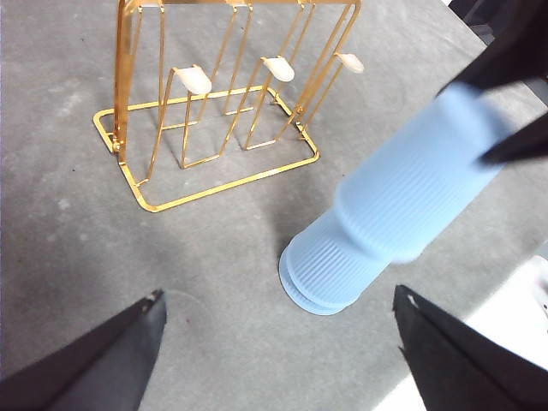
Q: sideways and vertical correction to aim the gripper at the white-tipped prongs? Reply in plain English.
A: 0 millimeters to the left and 65 millimeters up in the tool frame.
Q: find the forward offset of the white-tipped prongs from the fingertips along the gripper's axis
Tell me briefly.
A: 238 millimeters along the approach axis.
